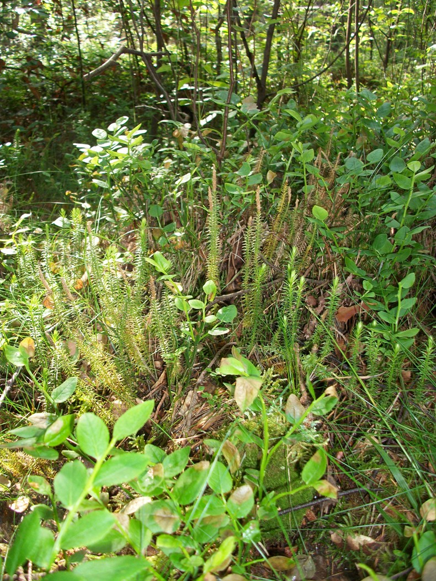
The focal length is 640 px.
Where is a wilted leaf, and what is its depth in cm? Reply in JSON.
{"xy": [314, 467], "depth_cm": 33.3}
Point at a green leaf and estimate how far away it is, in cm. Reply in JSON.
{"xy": [24, 543], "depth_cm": 29.0}
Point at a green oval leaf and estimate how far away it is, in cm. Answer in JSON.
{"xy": [70, 483], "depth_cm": 29.2}
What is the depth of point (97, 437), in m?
0.305
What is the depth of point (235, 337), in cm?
45.2
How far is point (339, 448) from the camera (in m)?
0.397
